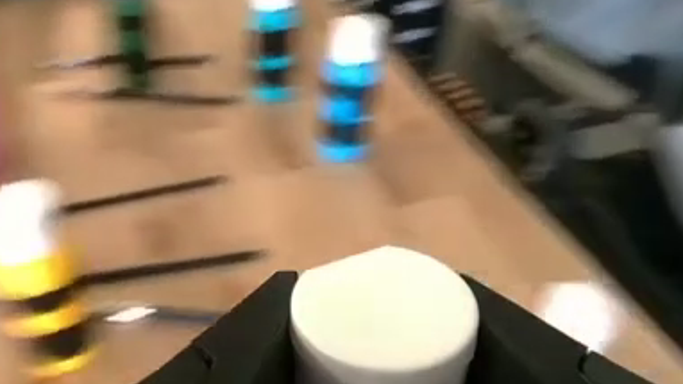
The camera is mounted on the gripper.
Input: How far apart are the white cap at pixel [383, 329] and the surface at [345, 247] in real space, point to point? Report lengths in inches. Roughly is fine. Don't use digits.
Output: eleven inches
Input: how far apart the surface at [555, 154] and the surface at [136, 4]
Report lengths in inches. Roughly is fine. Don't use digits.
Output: thirteen inches
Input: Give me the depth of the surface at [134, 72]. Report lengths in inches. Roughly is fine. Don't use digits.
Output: eighteen inches
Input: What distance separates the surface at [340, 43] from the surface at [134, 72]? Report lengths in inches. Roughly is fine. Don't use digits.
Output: seven inches
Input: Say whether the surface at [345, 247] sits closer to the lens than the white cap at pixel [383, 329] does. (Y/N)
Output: N
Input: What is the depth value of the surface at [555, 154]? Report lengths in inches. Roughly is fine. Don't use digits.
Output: sixteen inches
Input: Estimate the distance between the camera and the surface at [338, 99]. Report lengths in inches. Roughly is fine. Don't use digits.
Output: sixteen inches
